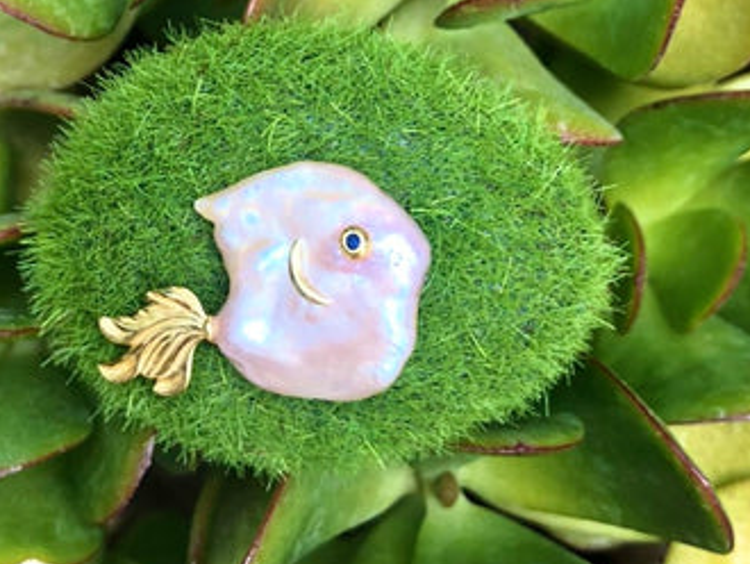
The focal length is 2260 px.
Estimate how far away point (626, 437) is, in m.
0.33
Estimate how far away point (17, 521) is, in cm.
33.8
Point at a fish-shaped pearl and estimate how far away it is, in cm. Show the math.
Pixel: (294, 289)
Edge pixels: (101, 369), (423, 237)
Size in the image = sqrt((423 - 101)**2 + (369 - 237)**2) = 348 px
Real size ~ 4.5 cm
Depth = focal length * real size / size in the image = 2260 * 4.5 / 348 = 29.2 cm
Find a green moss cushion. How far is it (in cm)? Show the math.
Pixel: (353, 121)
Edge pixels: (35, 198), (612, 271)
Size in the image = sqrt((612 - 35)**2 + (271 - 198)**2) = 582 px
Real size ~ 7.8 cm
Depth = focal length * real size / size in the image = 2260 * 7.8 / 582 = 30.3 cm
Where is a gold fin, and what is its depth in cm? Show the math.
Pixel: (157, 339)
Edge pixels: (112, 383), (198, 301)
Size in the image = sqrt((198 - 112)**2 + (383 - 301)**2) = 119 px
Real size ~ 1.5 cm
Depth = focal length * real size / size in the image = 2260 * 1.5 / 119 = 28.5 cm
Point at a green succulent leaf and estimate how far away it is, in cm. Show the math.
Pixel: (601, 485)
Edge pixels: (467, 462), (714, 496)
Size in the image = sqrt((714 - 467)**2 + (496 - 462)**2) = 249 px
Real size ~ 3.7 cm
Depth = focal length * real size / size in the image = 2260 * 3.7 / 249 = 33.6 cm
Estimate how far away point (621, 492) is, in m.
0.33
